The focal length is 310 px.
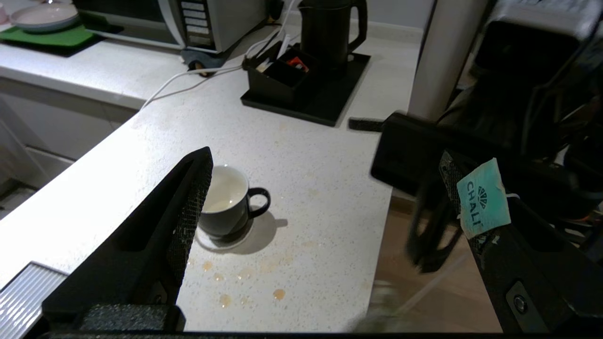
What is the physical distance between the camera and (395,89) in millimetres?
811

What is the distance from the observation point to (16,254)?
455 millimetres

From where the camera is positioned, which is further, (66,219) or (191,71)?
(191,71)

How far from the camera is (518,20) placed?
148mm

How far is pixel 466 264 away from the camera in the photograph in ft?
4.437

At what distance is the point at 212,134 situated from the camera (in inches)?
26.05

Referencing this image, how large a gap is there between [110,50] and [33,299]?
2.981 ft

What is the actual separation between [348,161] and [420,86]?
0.650 meters

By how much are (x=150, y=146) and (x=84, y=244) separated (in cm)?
23.1

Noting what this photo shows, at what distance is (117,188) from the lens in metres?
0.551

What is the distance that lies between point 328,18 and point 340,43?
7.5 centimetres

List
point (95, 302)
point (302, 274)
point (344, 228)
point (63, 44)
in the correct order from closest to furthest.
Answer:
point (95, 302) < point (302, 274) < point (344, 228) < point (63, 44)

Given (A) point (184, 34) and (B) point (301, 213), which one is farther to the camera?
(A) point (184, 34)

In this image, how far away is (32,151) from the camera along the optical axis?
4.082 feet

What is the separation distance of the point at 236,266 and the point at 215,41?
2.080 ft

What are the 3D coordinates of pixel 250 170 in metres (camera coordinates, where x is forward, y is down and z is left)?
(0.592, -0.007, 0.095)

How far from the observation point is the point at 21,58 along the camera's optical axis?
2.974 ft

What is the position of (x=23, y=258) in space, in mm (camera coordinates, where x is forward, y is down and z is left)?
(450, 126, 408)

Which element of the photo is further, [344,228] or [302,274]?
[344,228]

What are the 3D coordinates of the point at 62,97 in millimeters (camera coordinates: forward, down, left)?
(911, -229, 711)

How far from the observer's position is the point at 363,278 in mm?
443

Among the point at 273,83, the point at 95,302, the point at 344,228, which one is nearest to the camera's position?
the point at 95,302

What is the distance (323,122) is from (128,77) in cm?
55.7
